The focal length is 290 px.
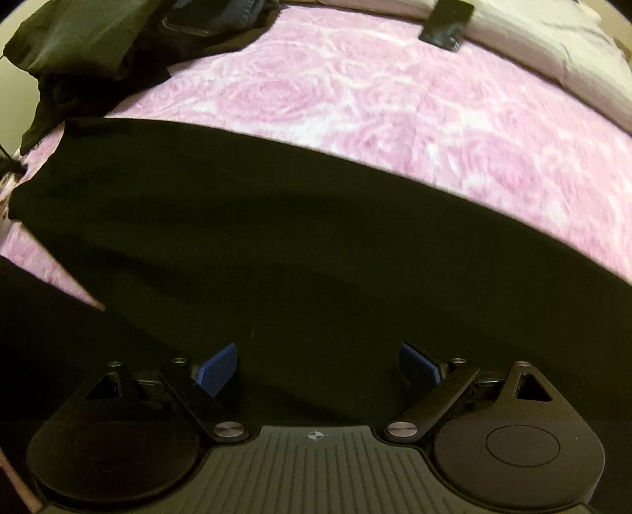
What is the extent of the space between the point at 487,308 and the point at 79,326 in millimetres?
317

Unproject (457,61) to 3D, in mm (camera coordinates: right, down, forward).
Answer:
(223, -326, 319)

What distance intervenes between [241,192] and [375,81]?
0.704 feet

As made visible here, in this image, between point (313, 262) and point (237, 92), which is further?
point (237, 92)

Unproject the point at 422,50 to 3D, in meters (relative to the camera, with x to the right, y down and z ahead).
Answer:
(0.171, -0.344, 0.329)

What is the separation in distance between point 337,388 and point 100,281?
0.20 m

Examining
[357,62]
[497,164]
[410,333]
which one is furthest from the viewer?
[357,62]

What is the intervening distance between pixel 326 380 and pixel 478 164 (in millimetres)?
233

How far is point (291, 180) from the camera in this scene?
22.5 centimetres

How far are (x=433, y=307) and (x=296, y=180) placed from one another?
13.8cm

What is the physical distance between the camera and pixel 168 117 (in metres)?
0.28

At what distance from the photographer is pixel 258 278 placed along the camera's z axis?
195 mm

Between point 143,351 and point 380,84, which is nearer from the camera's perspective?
point 143,351

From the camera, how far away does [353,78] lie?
11.35 inches

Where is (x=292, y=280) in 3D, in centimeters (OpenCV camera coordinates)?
(-1.2, 0.3, 19.3)

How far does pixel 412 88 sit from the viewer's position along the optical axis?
280mm

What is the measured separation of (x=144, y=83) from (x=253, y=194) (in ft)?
1.11

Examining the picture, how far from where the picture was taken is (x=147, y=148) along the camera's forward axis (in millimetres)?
259

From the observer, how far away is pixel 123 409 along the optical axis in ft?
0.19

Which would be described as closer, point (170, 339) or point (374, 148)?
point (170, 339)

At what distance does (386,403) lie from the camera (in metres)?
0.16

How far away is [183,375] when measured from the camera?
8.3cm

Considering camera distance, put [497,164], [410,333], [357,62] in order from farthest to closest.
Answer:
1. [357,62]
2. [497,164]
3. [410,333]
